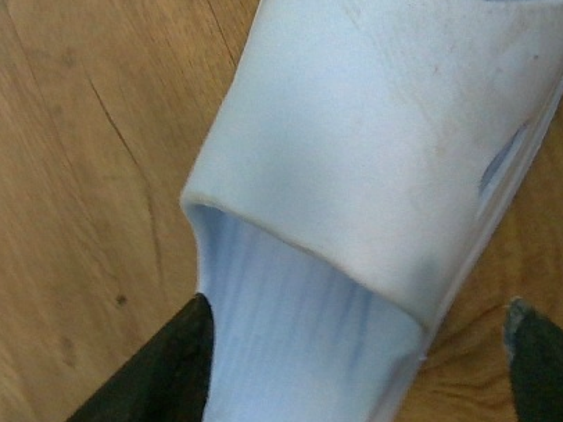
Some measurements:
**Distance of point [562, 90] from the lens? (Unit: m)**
0.151 metres

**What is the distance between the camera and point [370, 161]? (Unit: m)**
0.138 metres

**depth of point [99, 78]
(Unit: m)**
0.244 metres

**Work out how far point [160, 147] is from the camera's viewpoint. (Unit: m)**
0.235 metres

